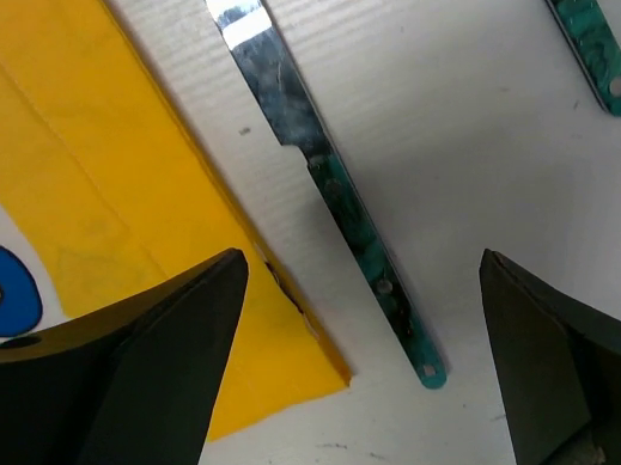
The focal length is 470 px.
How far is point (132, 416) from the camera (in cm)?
8.2
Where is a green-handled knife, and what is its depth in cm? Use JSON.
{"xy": [322, 161], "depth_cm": 17.3}
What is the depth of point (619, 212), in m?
0.182
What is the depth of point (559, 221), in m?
0.184
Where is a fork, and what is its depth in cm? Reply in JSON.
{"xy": [573, 12], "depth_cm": 14.9}
